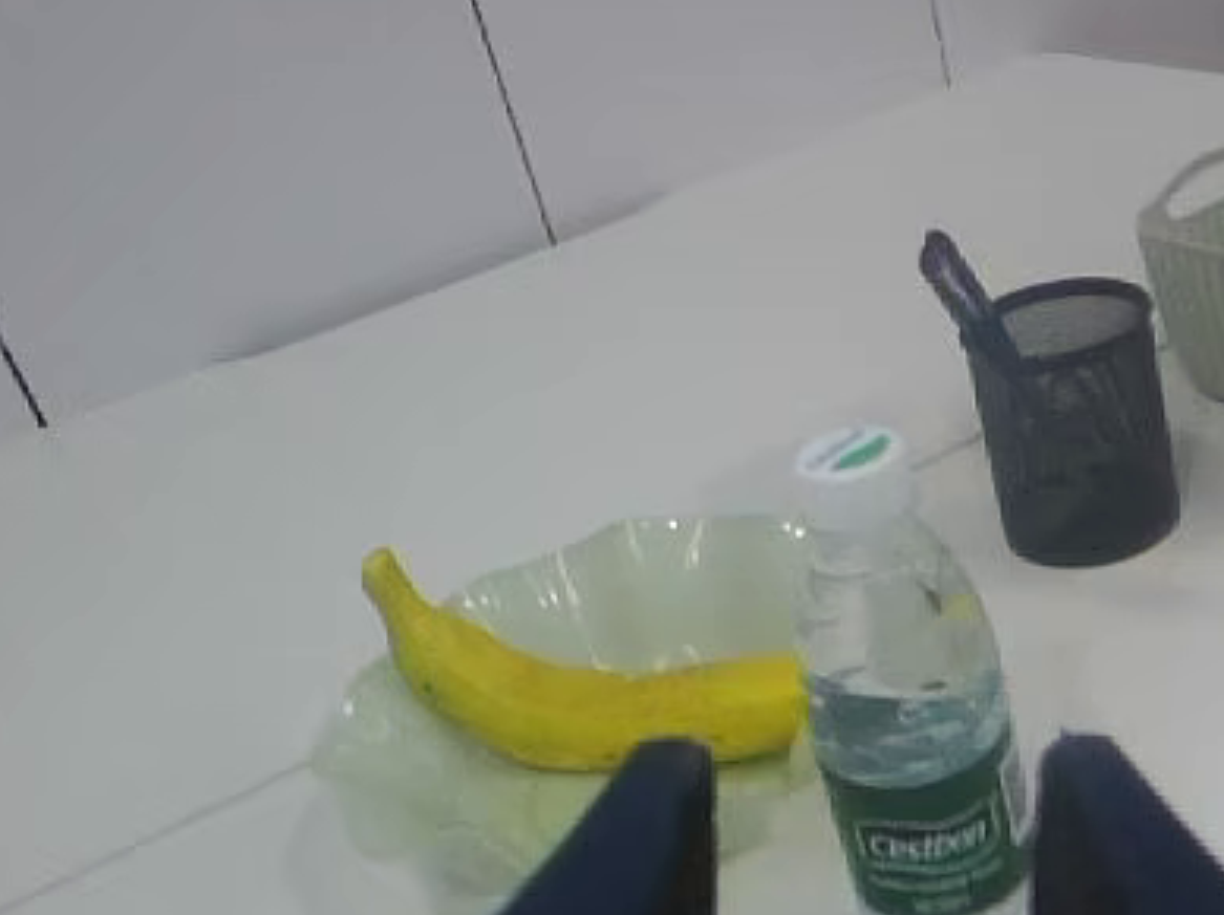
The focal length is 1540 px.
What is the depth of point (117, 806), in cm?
67.5
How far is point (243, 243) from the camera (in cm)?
117.1
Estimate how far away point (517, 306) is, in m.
1.15
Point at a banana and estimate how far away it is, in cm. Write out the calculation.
Pixel: (549, 715)
Edges: (389, 639), (788, 744)
Apparent size = √((788 - 389)² + (744 - 639)²) = 413 px
True size ≈ 16.7 cm
Distance = focal length × true size / apparent size = 1540 × 16.7 / 413 = 62.3 cm
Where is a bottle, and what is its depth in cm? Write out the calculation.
Pixel: (914, 737)
Edges: (814, 725), (1002, 686)
Apparent size = √((1002 - 814)² + (725 - 686)²) = 192 px
True size ≈ 5.5 cm
Distance = focal length × true size / apparent size = 1540 × 5.5 / 192 = 44.1 cm
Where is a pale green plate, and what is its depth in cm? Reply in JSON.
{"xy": [646, 595], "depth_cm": 67.0}
